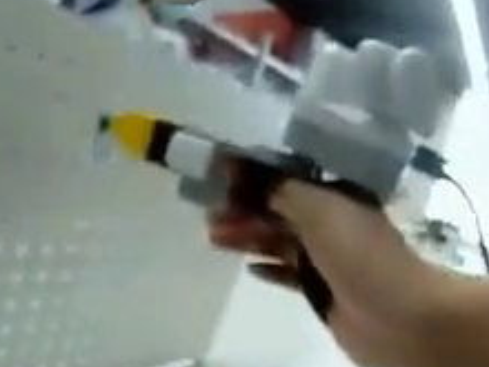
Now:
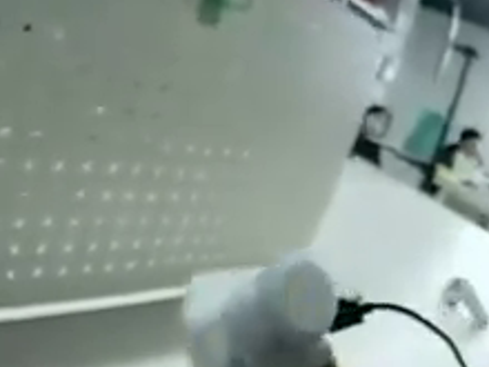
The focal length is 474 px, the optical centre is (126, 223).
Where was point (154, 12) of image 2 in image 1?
[27, 108]
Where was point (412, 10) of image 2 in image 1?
[329, 65]
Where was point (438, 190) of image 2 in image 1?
hidden
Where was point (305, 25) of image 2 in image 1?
[199, 106]
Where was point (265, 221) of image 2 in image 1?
[169, 311]
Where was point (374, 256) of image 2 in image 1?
[295, 328]
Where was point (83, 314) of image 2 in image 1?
out of view
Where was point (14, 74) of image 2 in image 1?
out of view
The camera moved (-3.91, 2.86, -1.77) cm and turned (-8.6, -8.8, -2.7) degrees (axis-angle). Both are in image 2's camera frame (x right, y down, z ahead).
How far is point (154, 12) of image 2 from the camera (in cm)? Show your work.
Match in image 1: (27, 108)
Lens distortion: too large to triangulate
Estimated depth ≈ 34.7 cm
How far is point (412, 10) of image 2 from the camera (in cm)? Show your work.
Match in image 1: (329, 65)
Lens distortion: too large to triangulate
Estimated depth ≈ 405.4 cm
